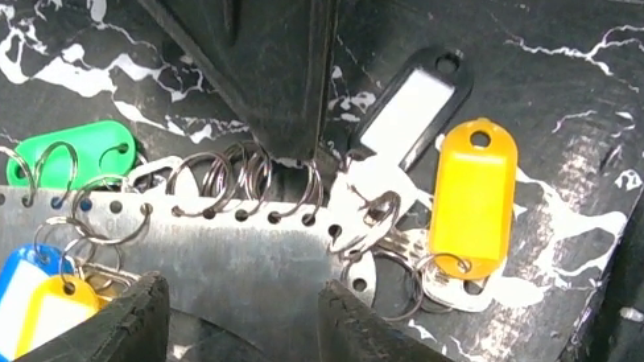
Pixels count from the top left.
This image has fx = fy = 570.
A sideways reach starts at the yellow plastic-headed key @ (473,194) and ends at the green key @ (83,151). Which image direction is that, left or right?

Left

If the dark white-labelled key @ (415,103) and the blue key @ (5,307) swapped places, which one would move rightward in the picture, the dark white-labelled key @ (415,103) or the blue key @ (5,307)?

The blue key

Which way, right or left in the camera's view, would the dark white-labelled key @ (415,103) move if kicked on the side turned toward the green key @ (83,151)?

Right

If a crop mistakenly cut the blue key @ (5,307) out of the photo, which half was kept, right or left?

Right

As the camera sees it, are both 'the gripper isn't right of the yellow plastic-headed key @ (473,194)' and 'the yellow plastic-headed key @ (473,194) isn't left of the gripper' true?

Yes

